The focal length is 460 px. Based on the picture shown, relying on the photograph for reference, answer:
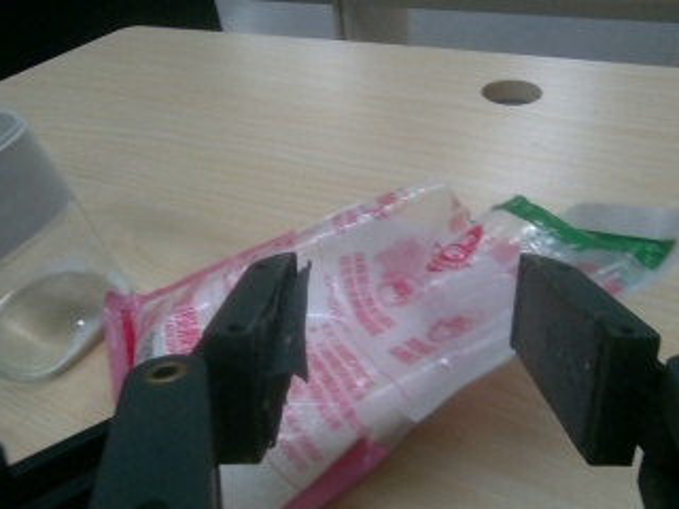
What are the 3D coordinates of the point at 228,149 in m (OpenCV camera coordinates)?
(-0.089, -0.084, 0.375)

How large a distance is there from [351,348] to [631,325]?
103 millimetres

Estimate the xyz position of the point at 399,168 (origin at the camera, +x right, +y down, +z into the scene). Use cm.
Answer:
(4.3, -6.1, 32.6)

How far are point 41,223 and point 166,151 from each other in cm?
19.7

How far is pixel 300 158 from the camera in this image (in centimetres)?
35.1

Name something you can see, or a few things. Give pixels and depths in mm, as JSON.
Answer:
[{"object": "pink bag", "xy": [382, 308], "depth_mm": 175}]

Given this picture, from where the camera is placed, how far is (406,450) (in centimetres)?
18.4

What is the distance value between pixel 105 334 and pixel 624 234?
24.1 cm

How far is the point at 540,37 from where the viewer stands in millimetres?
1804

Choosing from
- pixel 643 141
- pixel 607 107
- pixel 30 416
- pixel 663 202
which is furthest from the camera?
pixel 607 107

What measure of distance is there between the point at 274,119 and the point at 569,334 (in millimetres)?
362

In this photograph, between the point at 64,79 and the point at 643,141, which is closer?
the point at 643,141

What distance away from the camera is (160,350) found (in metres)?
0.165

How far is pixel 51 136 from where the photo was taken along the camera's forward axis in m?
0.429

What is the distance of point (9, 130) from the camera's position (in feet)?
0.658

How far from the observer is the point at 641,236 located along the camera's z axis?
5.94 inches

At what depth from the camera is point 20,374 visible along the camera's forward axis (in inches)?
9.00

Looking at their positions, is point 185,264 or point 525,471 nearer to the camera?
point 525,471
